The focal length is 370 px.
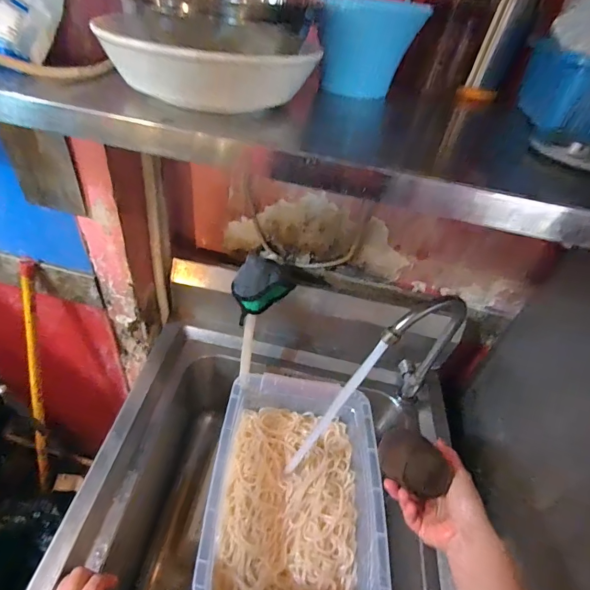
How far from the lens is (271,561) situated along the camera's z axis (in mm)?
547

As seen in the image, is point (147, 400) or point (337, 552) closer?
point (337, 552)

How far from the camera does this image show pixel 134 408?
0.606 meters

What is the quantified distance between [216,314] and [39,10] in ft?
1.744

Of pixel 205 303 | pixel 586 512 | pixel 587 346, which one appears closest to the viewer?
pixel 586 512

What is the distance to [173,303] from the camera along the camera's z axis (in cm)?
74.4

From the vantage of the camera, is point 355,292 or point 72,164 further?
point 355,292

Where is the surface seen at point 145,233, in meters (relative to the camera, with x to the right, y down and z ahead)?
(-0.271, -0.108, 0.641)

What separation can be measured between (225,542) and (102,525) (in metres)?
0.191

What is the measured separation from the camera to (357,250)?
72.5 centimetres

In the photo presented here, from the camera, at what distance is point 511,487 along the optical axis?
555 millimetres

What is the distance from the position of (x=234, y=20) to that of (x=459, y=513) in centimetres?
53.9

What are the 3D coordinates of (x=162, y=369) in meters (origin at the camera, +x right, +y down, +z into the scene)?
(-0.258, 0.144, 0.680)

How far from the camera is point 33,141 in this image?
50.8cm

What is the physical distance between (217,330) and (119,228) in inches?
11.62

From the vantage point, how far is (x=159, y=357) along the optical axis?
69.1cm

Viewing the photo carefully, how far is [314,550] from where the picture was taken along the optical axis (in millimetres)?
563

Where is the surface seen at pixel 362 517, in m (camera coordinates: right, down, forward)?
(0.107, 0.362, 0.589)

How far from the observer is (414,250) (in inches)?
28.00

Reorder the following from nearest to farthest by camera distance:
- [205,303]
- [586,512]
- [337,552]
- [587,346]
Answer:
[586,512]
[587,346]
[337,552]
[205,303]

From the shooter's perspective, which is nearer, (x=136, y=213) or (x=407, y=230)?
(x=136, y=213)

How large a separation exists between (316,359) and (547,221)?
0.456 meters

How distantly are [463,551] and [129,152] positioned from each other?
25.93 inches
